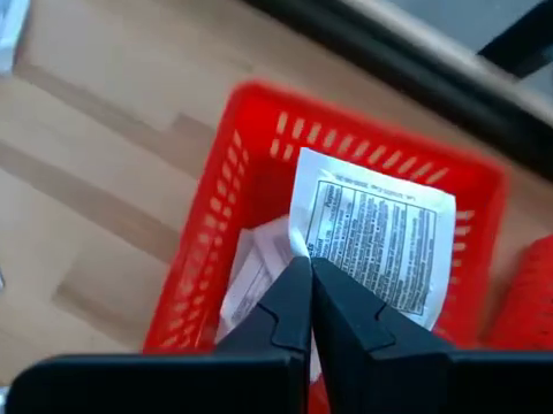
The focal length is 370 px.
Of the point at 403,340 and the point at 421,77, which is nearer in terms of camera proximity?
the point at 403,340

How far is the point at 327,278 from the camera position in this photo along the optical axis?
88mm

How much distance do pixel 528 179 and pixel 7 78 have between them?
0.28 meters

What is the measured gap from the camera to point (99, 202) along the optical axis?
0.608 feet

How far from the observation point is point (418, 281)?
12.4cm

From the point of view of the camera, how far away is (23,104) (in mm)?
186

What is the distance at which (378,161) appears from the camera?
0.507 feet

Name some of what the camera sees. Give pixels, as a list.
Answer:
- flat white printed packet [381, 243]
- red mesh basket [216, 231]

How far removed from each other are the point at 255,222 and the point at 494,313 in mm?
133

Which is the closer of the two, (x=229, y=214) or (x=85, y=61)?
(x=229, y=214)

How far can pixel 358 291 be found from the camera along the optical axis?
0.08 metres

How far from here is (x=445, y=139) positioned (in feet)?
0.66

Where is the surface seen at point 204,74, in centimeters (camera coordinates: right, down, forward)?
(-3.7, -6.9, 19.4)

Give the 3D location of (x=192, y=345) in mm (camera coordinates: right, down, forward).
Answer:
(-37, 61, 163)

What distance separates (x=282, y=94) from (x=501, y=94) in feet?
0.42

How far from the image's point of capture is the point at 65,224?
0.601 feet

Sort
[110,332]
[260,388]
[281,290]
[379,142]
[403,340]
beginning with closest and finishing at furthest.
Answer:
[260,388] < [403,340] < [281,290] < [379,142] < [110,332]

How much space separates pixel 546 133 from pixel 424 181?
0.287ft
